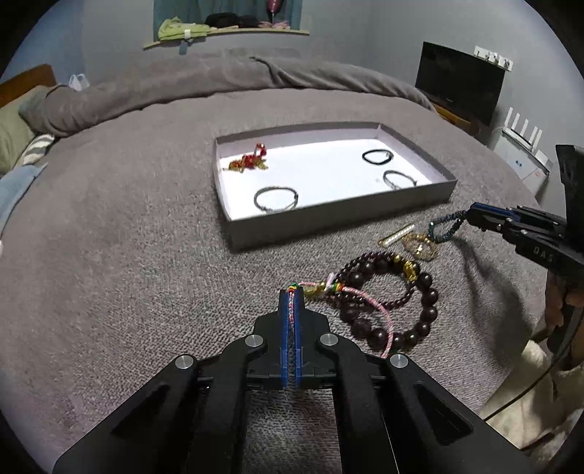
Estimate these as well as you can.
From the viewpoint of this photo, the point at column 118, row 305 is 13.5 cm away.
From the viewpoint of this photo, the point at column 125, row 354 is 11.0 cm away.
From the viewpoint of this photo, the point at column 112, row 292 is 14.4 cm away.
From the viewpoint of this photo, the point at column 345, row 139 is 35.2 cm away.
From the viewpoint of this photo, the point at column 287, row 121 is 41.2 cm away.
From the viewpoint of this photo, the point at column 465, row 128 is 100.6 cm away.
